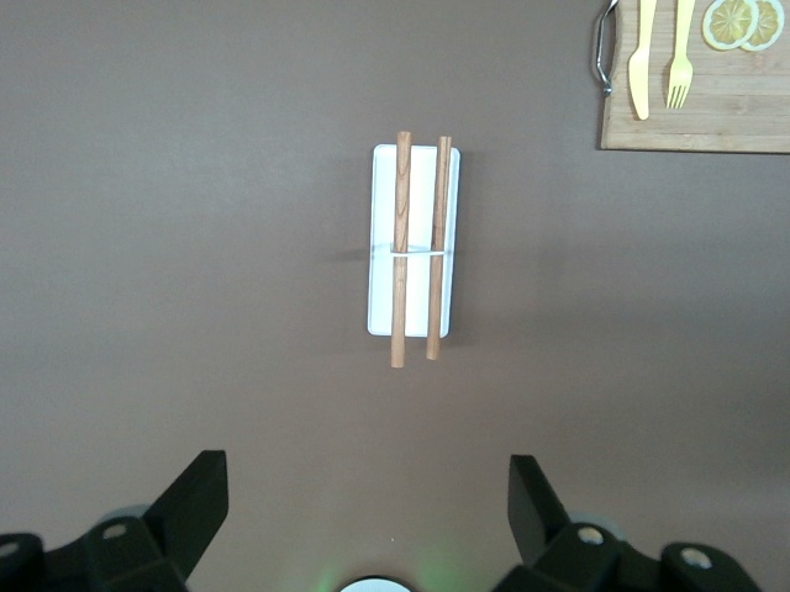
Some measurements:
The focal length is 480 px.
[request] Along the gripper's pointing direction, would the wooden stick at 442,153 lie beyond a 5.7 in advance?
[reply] yep
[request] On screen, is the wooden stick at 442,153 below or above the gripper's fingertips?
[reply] above
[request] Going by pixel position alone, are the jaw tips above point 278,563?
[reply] yep
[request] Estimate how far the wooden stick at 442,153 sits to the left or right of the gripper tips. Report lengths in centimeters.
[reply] 5.5 cm right
